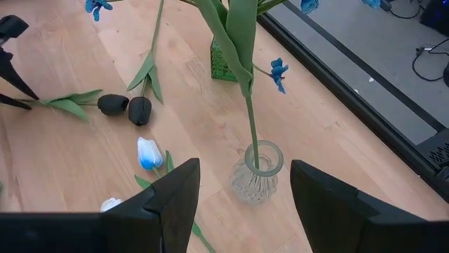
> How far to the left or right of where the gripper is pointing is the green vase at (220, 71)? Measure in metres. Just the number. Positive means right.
-0.020
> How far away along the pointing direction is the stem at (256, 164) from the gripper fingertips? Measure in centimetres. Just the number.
9.7
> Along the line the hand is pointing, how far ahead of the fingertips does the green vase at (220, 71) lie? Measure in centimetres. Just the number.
30.4
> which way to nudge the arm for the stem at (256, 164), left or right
right
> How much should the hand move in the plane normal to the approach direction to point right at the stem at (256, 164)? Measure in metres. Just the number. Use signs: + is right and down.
0.019, 0.055
